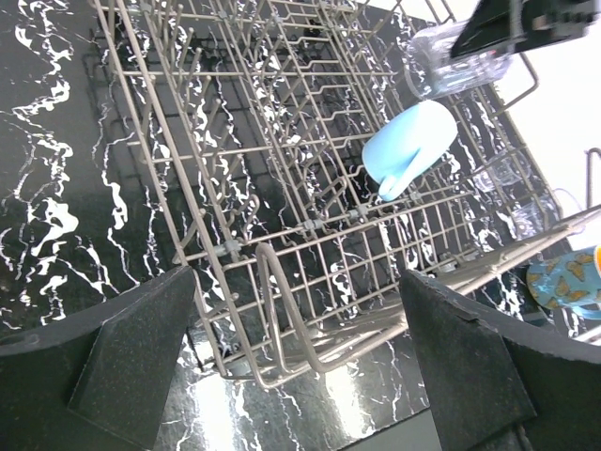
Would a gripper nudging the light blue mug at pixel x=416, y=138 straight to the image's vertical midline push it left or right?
Left.
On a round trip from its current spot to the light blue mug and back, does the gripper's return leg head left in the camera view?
Yes.
